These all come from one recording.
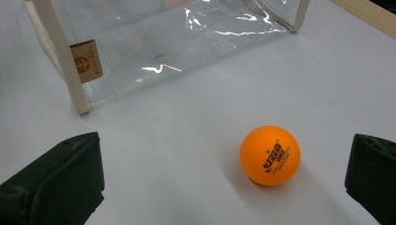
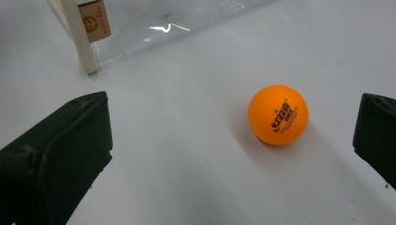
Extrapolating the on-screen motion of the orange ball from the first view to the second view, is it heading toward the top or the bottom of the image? the top
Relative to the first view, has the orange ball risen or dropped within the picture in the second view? risen
